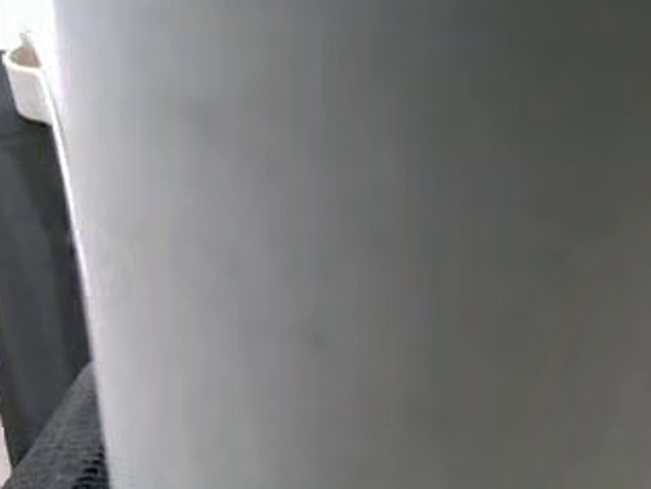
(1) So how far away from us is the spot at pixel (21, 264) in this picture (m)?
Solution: Around 0.423 m.
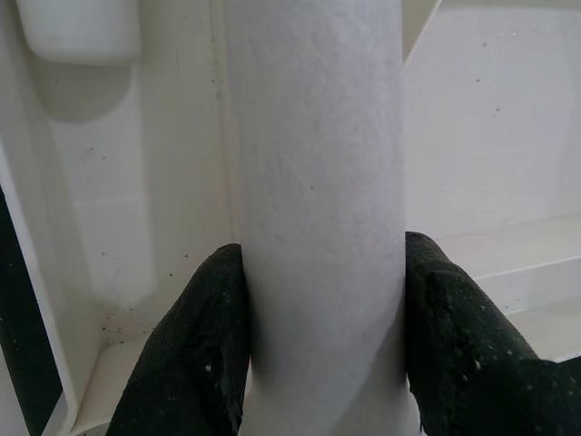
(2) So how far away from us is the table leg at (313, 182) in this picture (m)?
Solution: Around 0.067 m.
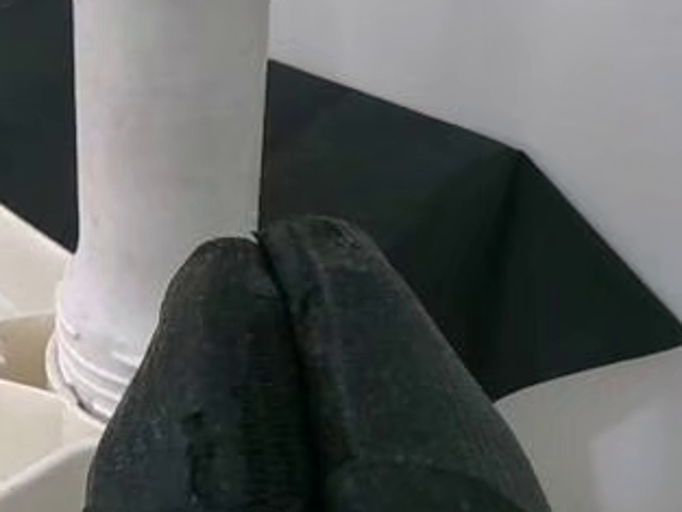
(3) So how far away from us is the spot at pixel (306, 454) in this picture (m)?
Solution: Around 0.065 m.
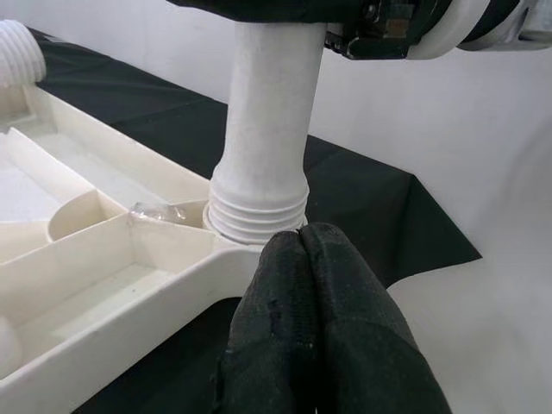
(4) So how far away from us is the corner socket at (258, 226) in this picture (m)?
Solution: Around 0.172 m.
